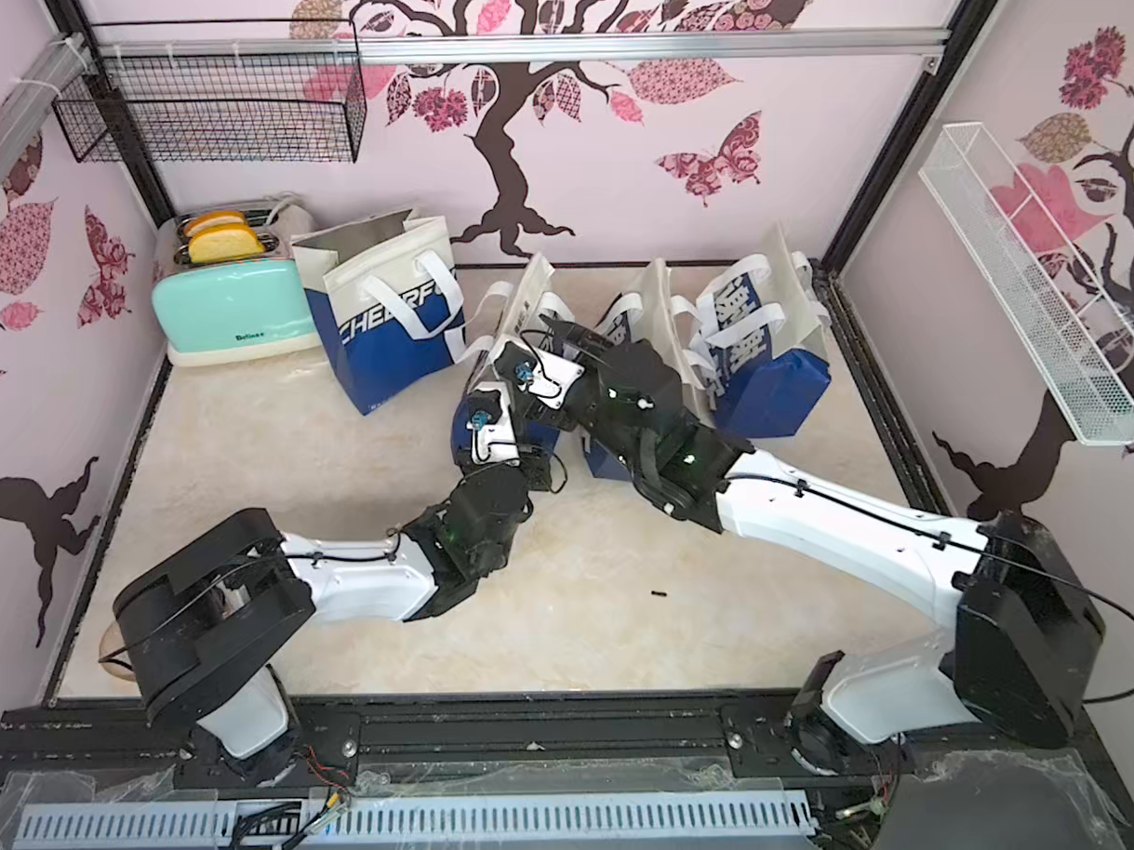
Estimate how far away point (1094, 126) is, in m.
0.750
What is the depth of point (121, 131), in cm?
102.0
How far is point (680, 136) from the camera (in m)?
1.082
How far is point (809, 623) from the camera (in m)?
0.840
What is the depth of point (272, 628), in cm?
44.2
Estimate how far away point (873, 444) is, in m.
1.003
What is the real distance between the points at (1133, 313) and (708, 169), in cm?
58.2
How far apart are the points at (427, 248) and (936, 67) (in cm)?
76.4
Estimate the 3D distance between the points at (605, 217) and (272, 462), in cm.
69.6
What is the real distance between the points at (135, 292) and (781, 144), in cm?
105.7
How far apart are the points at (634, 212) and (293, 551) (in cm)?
89.9
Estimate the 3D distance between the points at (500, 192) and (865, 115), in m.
0.589
